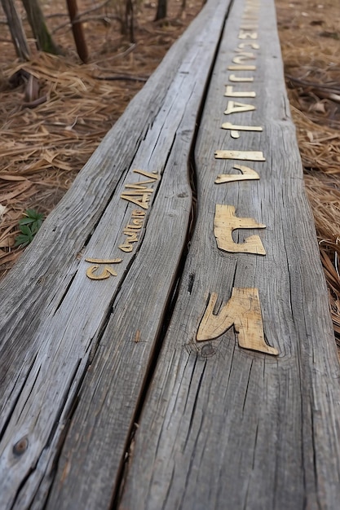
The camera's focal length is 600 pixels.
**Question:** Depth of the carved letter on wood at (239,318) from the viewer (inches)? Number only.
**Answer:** 25.2

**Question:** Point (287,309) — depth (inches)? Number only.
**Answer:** 25.7

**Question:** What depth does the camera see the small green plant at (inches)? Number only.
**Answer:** 35.0

